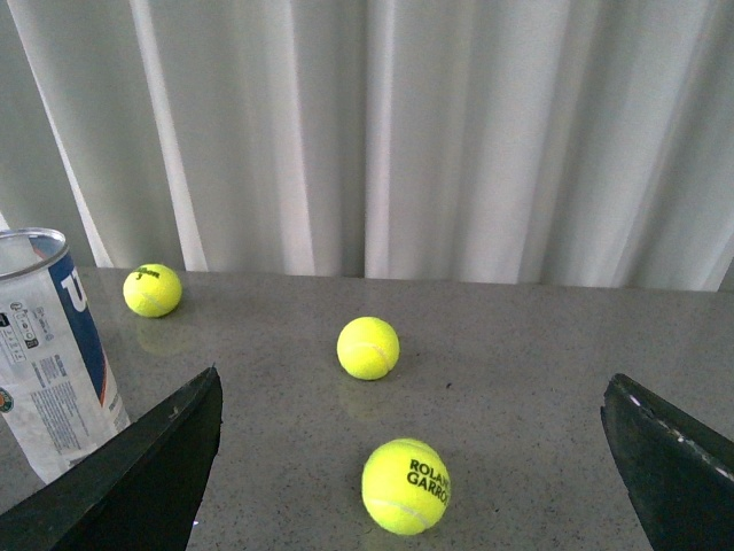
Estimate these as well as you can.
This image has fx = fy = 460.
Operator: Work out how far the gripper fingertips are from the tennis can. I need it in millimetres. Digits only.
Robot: 324
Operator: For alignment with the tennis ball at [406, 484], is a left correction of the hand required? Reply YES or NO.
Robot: NO
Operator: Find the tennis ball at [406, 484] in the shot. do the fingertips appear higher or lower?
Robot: higher
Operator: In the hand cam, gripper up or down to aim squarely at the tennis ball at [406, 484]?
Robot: down
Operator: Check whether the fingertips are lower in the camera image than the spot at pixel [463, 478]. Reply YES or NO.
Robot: NO
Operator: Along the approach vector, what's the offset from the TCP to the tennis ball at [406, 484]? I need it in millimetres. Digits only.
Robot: 135
